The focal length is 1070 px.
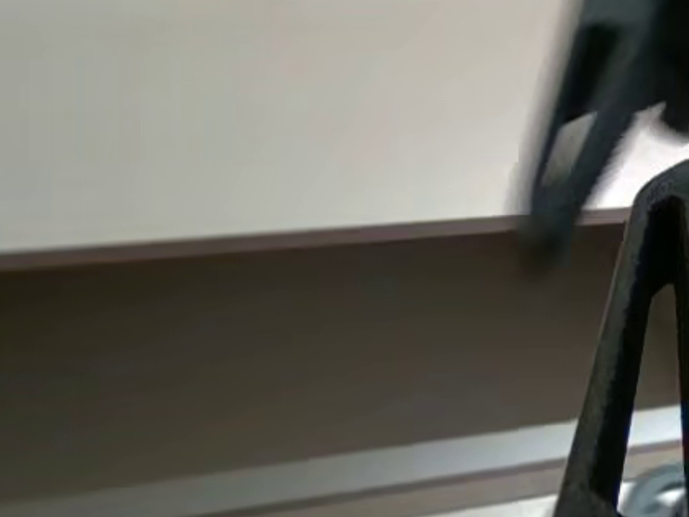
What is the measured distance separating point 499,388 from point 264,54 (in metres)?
0.433

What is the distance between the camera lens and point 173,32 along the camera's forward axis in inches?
43.82

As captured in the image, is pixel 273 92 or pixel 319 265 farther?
pixel 319 265

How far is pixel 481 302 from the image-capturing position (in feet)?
4.265

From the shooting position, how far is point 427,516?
113.9cm

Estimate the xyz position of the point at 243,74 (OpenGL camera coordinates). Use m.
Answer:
(-0.088, 0.173, -1.061)

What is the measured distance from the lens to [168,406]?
46.69 inches

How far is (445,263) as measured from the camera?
1.344m

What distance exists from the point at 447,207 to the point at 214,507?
391mm

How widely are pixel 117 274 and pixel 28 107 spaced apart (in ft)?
1.162

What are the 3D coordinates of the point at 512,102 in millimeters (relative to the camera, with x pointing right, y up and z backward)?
(161, 150, -1028)

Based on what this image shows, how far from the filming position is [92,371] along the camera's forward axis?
1.223 meters

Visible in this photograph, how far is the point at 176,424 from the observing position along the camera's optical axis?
1172mm

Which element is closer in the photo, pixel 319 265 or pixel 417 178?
pixel 417 178

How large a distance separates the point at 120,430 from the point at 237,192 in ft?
1.160

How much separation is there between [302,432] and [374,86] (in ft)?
1.205

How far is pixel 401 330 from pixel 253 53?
36.4 centimetres

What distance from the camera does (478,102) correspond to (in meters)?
1.030

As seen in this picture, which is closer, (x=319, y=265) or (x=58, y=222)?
(x=58, y=222)

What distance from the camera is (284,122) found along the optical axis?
1.001 m

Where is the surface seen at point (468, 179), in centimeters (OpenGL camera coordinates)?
(10.9, 6.9, -94.1)
